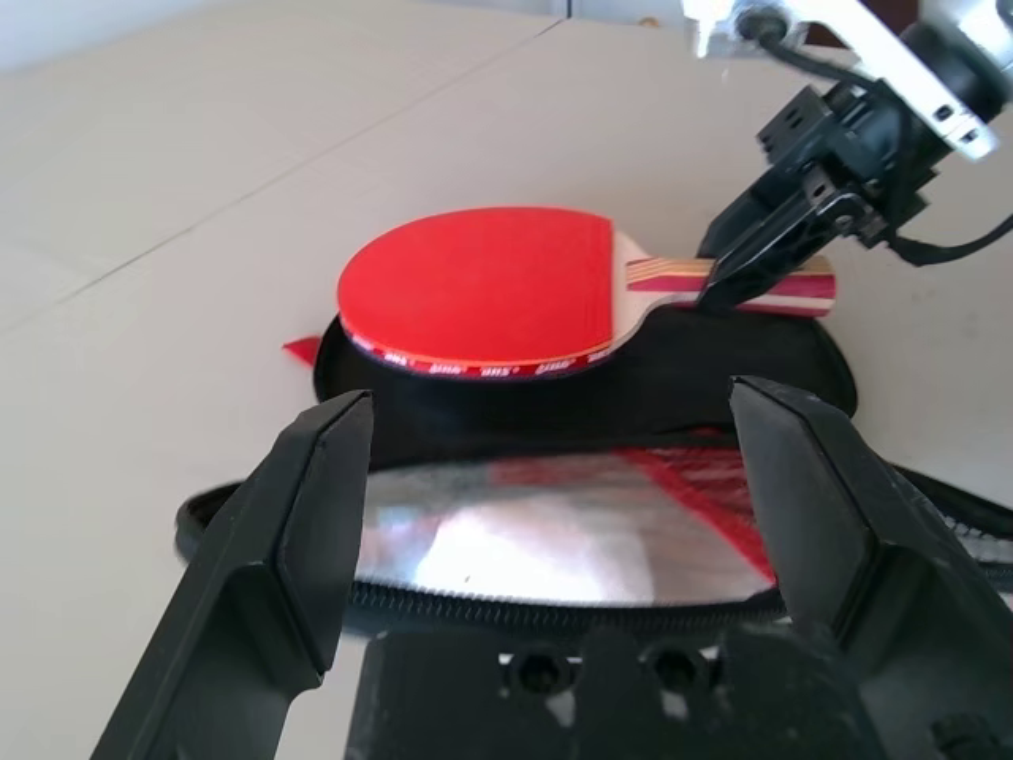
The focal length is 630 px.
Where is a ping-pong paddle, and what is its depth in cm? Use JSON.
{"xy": [480, 293], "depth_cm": 31.4}
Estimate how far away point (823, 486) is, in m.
0.09
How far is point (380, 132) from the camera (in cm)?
55.4
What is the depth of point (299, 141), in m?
0.55
